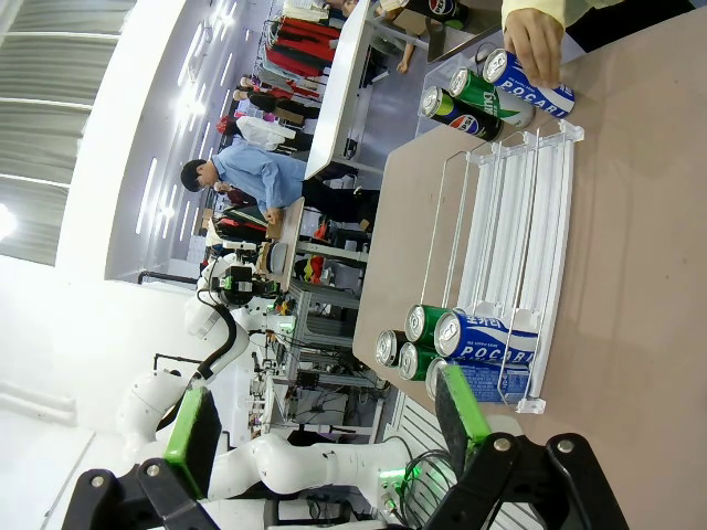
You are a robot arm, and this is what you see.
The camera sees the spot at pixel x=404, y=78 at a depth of 330.6 centimeters.
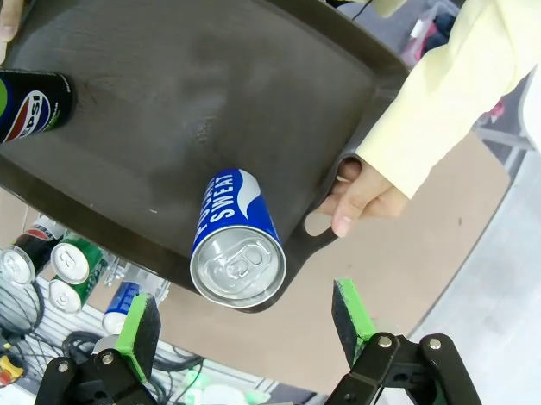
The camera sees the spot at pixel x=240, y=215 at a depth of 19.4 centimeters.
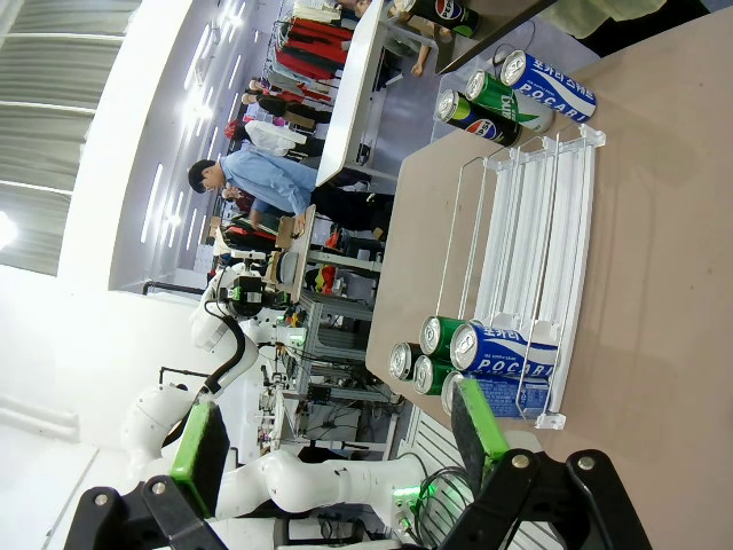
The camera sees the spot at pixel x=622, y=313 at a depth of 40.9 centimeters.
